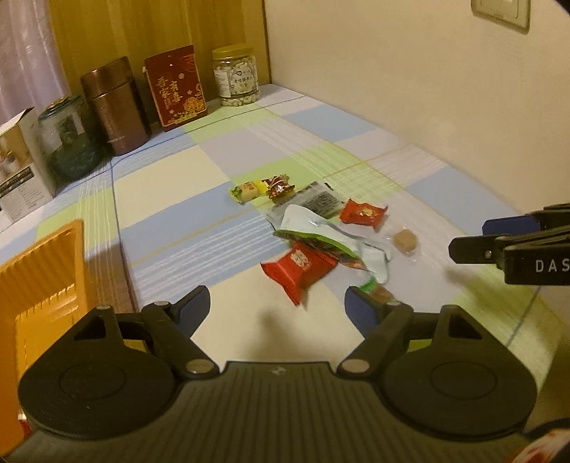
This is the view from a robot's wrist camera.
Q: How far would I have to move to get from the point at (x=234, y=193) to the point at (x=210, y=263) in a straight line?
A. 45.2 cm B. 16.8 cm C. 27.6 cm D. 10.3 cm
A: D. 10.3 cm
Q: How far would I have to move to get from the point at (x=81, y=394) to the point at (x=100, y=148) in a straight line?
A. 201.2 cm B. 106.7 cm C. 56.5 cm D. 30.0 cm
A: C. 56.5 cm
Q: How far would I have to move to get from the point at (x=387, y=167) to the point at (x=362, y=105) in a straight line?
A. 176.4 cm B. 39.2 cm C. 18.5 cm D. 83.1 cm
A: C. 18.5 cm
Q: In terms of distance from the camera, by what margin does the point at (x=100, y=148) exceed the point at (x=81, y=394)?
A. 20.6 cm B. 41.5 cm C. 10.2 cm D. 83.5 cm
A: B. 41.5 cm
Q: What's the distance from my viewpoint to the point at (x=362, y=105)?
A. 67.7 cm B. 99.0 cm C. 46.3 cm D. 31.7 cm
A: C. 46.3 cm
